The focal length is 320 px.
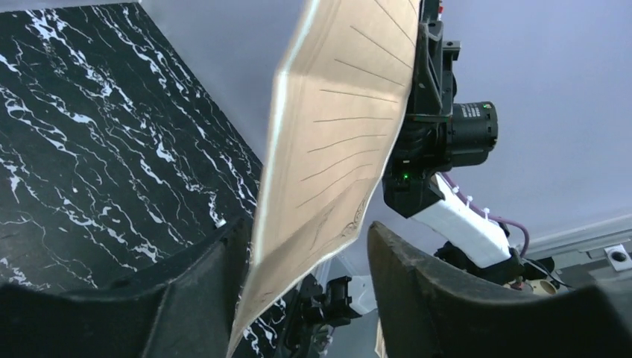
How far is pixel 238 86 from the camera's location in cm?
79.7

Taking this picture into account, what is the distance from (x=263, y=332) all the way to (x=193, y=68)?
0.613m

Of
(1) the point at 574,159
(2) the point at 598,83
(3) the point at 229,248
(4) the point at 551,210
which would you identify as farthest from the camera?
(4) the point at 551,210

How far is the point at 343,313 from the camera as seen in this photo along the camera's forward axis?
0.658 metres

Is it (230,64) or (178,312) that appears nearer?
(178,312)

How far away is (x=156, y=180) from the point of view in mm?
561

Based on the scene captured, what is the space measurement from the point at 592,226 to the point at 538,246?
0.122 m

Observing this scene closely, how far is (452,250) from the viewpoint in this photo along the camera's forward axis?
0.547 meters

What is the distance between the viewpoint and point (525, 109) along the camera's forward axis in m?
0.660

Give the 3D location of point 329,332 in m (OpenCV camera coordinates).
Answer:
(0.048, 0.368, 0.788)

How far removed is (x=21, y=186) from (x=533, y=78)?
0.856 meters

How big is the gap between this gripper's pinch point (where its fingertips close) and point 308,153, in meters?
0.038

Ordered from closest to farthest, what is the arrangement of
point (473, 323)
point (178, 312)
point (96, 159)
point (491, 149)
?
point (473, 323), point (178, 312), point (491, 149), point (96, 159)

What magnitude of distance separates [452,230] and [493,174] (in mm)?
385

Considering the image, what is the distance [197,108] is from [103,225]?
1.157ft

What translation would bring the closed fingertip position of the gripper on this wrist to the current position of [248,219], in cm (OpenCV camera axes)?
(-13.5, 6.6, 56.9)

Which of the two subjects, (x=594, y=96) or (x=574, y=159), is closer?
(x=594, y=96)

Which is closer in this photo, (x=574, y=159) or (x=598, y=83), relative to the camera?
(x=598, y=83)

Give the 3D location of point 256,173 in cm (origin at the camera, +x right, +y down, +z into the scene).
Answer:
(-13.6, -2.2, 80.9)

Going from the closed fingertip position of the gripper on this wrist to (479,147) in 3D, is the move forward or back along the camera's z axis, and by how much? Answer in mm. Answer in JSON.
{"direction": "forward", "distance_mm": 201}

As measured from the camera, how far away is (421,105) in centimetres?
25.9

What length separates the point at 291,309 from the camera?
0.706m

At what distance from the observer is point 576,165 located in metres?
0.698

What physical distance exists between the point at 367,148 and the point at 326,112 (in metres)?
0.075

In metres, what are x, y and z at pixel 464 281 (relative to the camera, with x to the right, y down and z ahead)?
(0.037, 0.024, 0.077)

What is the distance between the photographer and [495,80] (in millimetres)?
646

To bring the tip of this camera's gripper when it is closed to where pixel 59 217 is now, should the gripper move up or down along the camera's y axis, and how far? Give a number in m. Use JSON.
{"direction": "down", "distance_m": 0.028}
